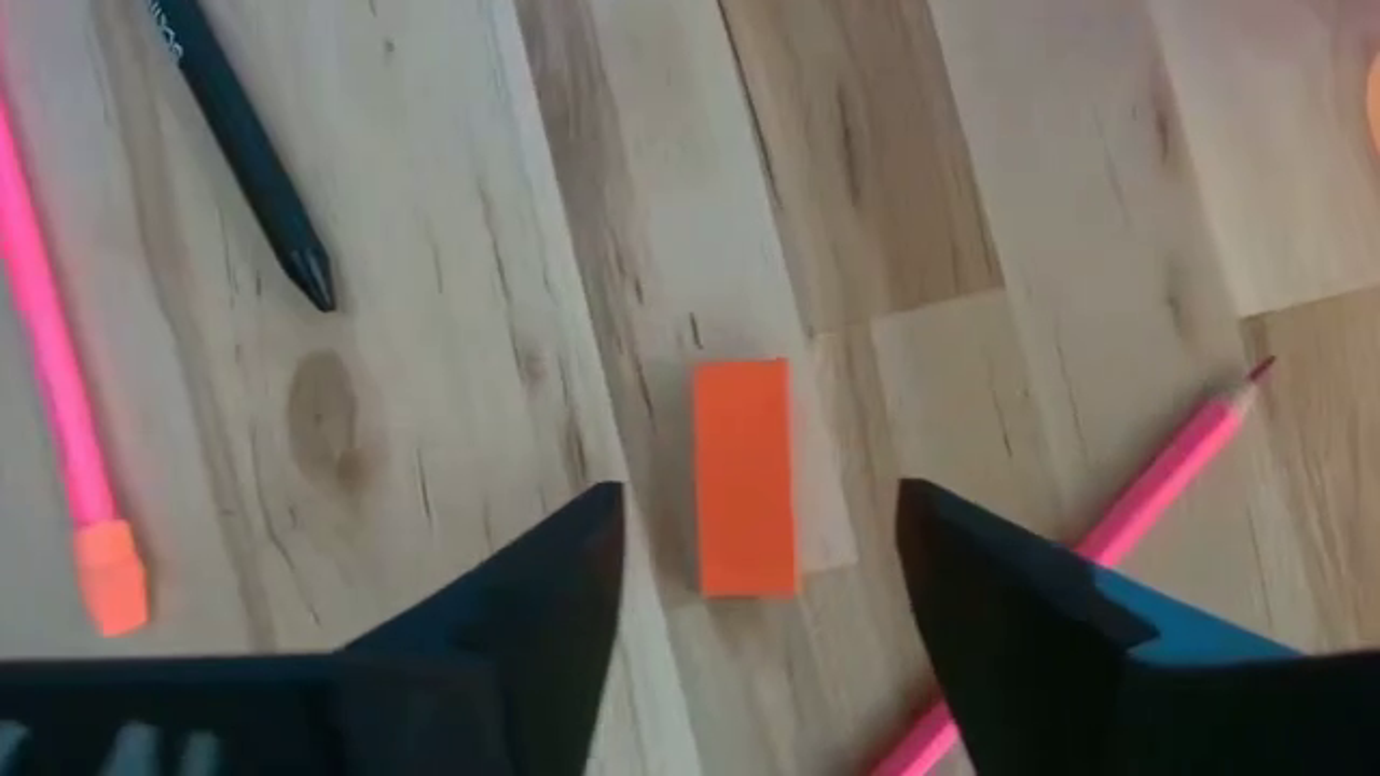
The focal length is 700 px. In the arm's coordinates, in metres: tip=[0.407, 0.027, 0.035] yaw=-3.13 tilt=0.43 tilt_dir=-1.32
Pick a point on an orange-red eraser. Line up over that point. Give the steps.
Orange-red eraser: pixel (749, 507)
Where the gripper would land: (771, 487)
Gap right in the image ≈ -0.005 m
Gap up in the image ≈ -0.004 m
Image right, in the arm's axes = (cos(yaw), sin(yaw)) = (cos(-3.13), sin(-3.13)) = (-1.000, -0.012)
Image up, in the arm's axes = (-sin(yaw), cos(yaw)) = (0.012, -1.000)
Move = gap right × image right + gap up × image up = -0.005 × (-1.000, -0.012) + (-0.004) × (0.012, -1.000) = (0.005, 0.004) m
Target = tip + move = (0.407, 0.027) + (0.005, 0.004) = (0.412, 0.031) m
Length of the move = √(0.005² + 0.004²) = 0.006 m
Lined up before the move (within 0.02 m)? 0.006 < 0.02, so yes
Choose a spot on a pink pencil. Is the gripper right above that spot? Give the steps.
Pink pencil: pixel (1167, 479)
Where the gripper would land: (771, 487)
Gap right in the image ≈ 0.081 m
Gap up in the image ≈ 0.003 m
Image right, in the arm's axes = (cos(yaw), sin(yaw)) = (cos(-3.13), sin(-3.13)) = (-1.000, -0.012)
Image up, in the arm's axes = (-sin(yaw), cos(yaw)) = (0.012, -1.000)
Move = gap right × image right + gap up × image up = 0.081 × (-1.000, -0.012) + 0.003 × (0.012, -1.000) = (-0.081, -0.004) m
Target = tip + move = (0.407, 0.027) + (-0.081, -0.004) = (0.326, 0.023) m
Length of the move = √((-0.081)² + (-0.004)²) = 0.081 m
Lined up (within 0.02 m)? 0.081 ≥ 0.02, so no
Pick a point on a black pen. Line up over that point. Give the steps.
Black pen: pixel (242, 147)
Where the gripper would land: (771, 487)
Gap right in the image ≈ -0.115 m
Gap up in the image ≈ 0.074 m
Image right, in the arm's axes = (cos(yaw), sin(yaw)) = (cos(-3.13), sin(-3.13)) = (-1.000, -0.012)
Image up, in the arm's axes = (-sin(yaw), cos(yaw)) = (0.012, -1.000)
Move = gap right × image right + gap up × image up = -0.115 × (-1.000, -0.012) + 0.074 × (0.012, -1.000) = (0.116, -0.073) m
Target = tip + move = (0.407, 0.027) + (0.116, -0.073) = (0.523, -0.046) m
Length of the move = √(0.116² + (-0.073)²) = 0.137 m
Lined up before the move (within 0.02 m)? 0.137 ≥ 0.02, so no
